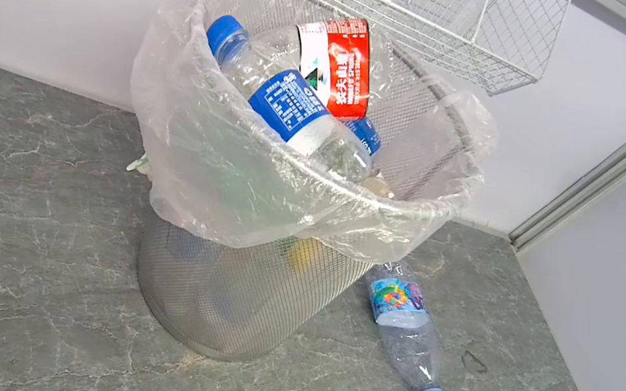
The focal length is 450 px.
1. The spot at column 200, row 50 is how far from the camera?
12.0 inches.
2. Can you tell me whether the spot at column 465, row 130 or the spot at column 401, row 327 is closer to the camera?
The spot at column 465, row 130, by the look of it.
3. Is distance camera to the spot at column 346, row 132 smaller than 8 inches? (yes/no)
no
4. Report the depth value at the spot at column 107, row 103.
It's about 25.2 inches away.
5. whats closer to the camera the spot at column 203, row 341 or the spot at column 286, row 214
Going with the spot at column 286, row 214.
